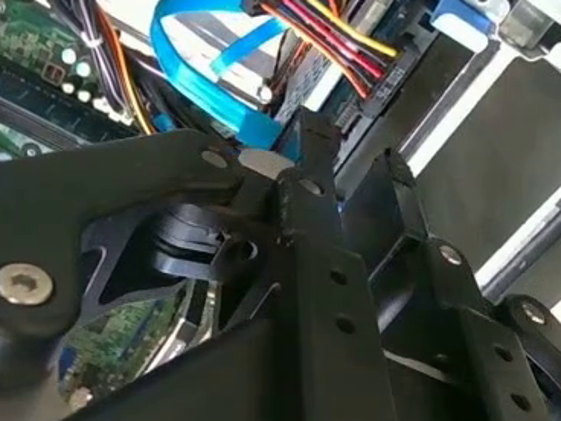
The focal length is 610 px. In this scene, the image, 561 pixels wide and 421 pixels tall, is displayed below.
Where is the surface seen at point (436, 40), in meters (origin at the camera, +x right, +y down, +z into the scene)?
(0.046, -0.051, 0.176)

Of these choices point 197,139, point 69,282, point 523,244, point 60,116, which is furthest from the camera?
point 60,116

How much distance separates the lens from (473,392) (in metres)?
0.087

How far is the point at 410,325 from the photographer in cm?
11.3

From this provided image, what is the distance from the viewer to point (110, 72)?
0.276 m

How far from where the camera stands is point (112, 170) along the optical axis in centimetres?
9.8

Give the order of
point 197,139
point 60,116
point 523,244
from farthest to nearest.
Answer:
1. point 60,116
2. point 523,244
3. point 197,139

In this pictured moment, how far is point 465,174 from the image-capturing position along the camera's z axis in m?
0.287

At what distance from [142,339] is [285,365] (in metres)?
0.378

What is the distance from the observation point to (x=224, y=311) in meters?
0.113

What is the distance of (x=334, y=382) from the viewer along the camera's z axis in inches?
2.91

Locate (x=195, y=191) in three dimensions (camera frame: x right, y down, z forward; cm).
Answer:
(-1.4, -0.3, 10.4)

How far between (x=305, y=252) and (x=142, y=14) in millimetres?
273

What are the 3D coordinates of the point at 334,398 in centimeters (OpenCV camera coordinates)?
(0.6, 2.2, 7.1)

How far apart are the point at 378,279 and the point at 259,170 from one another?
0.035m

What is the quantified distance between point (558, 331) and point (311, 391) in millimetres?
67

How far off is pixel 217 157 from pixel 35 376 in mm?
56

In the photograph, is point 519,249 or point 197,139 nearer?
point 197,139

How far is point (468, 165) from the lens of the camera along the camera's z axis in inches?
11.46

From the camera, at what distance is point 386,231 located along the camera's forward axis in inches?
5.25

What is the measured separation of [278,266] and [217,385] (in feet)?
0.093

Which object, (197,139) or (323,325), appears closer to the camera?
(323,325)

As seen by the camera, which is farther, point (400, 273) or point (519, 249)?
point (519, 249)
